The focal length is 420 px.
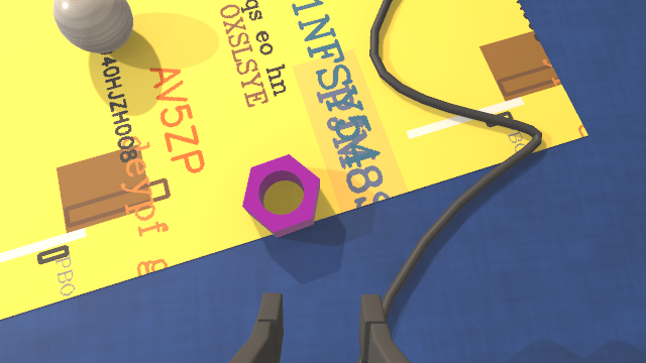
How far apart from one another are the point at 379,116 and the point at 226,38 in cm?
11.3

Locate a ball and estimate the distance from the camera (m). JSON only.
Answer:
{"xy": [94, 23], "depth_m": 0.238}

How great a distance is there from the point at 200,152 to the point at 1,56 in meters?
0.15

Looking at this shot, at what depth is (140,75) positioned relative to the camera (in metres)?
0.27

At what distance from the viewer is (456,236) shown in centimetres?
24.1

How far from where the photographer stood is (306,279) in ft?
0.77

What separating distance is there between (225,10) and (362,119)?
120mm

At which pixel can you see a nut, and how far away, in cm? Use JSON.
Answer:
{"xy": [272, 176], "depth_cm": 23.6}

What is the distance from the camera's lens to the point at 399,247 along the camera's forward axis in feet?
0.79

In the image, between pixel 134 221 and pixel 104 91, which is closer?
pixel 134 221

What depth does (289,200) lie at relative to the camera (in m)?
0.25

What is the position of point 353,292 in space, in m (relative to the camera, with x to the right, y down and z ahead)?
(0.017, 0.062, 0.232)

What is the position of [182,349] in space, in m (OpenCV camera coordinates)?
(-0.076, 0.090, 0.224)

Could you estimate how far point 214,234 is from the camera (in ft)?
0.79

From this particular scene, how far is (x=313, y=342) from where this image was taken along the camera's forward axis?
225 millimetres

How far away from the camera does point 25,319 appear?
8.99 inches

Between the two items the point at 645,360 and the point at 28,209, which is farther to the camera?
the point at 28,209

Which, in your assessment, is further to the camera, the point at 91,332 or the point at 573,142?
the point at 573,142

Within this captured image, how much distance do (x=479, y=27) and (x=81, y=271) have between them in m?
0.29
